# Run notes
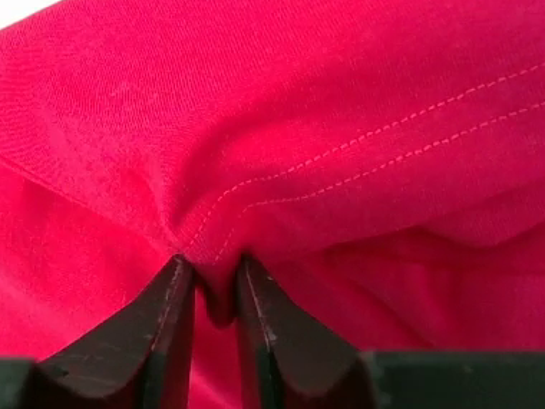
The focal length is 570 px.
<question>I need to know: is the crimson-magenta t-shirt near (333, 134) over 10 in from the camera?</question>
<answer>No.</answer>
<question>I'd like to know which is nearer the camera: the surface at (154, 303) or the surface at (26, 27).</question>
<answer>The surface at (154, 303).</answer>
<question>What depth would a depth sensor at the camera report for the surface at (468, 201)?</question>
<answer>5.2 in.</answer>
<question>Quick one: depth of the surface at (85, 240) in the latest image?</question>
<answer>6.2 in.</answer>
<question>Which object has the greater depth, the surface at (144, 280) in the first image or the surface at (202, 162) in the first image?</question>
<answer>The surface at (144, 280) in the first image.</answer>
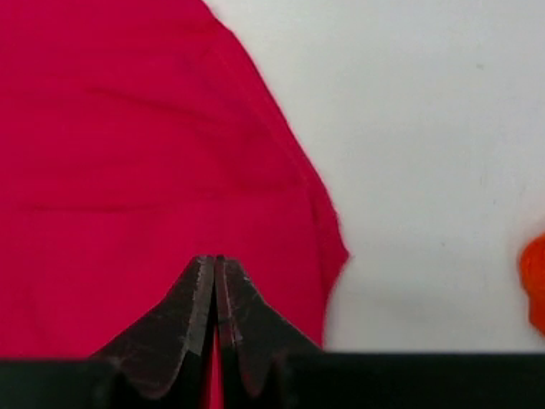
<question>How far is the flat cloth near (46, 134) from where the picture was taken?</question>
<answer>12.2 in.</answer>
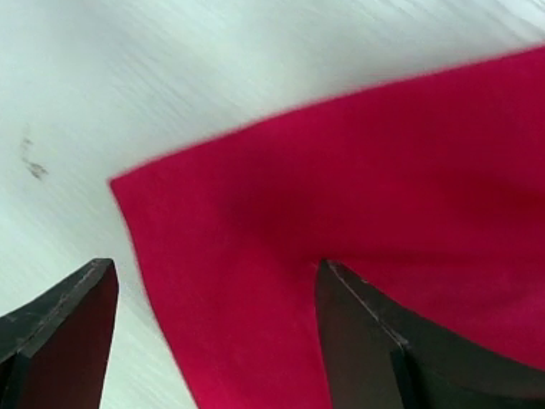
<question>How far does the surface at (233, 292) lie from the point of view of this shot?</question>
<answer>8.2 in.</answer>
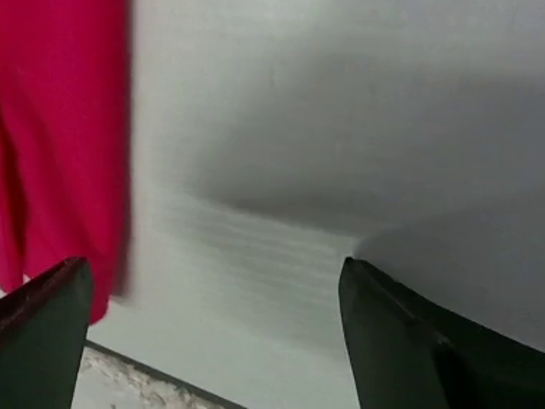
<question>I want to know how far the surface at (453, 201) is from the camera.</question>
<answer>5.3 in.</answer>
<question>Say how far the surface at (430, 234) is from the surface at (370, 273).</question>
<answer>0.9 in.</answer>
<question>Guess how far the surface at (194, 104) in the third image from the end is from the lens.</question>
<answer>12.4 in.</answer>
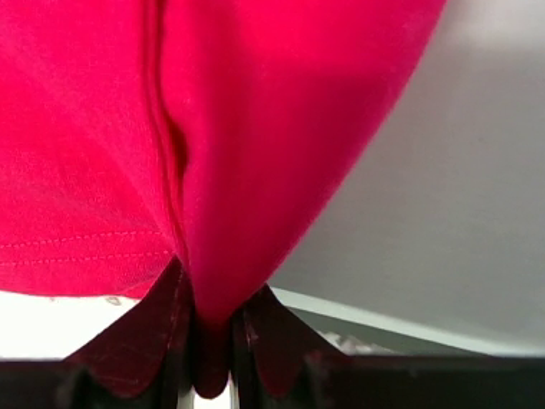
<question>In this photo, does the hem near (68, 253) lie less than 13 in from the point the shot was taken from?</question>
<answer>Yes.</answer>
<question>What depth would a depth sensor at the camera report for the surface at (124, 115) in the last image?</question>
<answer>4.4 in.</answer>
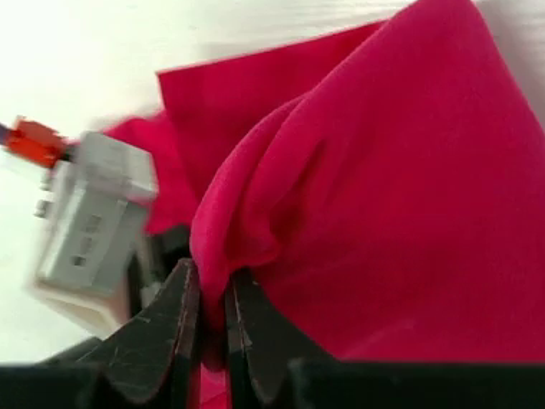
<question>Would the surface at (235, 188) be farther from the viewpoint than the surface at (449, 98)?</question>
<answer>No.</answer>
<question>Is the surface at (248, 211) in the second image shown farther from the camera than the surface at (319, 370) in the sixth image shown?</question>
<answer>Yes.</answer>
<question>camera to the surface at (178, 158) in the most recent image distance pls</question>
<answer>11.8 in.</answer>
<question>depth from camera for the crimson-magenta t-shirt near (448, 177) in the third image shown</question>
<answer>6.9 in.</answer>
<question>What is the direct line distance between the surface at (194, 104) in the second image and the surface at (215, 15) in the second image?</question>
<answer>2.2 in.</answer>
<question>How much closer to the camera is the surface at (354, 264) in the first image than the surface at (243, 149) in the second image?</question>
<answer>6.5 in.</answer>
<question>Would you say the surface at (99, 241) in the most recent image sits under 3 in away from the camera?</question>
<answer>No.</answer>
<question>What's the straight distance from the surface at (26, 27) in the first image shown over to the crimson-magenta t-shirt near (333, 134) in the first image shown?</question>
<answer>3.2 in.</answer>
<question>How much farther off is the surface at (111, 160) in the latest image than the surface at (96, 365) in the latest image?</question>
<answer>3.9 in.</answer>
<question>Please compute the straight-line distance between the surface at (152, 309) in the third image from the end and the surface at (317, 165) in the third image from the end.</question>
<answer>4.0 in.</answer>
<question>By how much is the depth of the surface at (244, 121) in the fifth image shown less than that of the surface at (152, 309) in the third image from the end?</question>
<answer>4.4 in.</answer>
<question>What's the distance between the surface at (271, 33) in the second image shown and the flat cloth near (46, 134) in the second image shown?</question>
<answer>5.6 in.</answer>
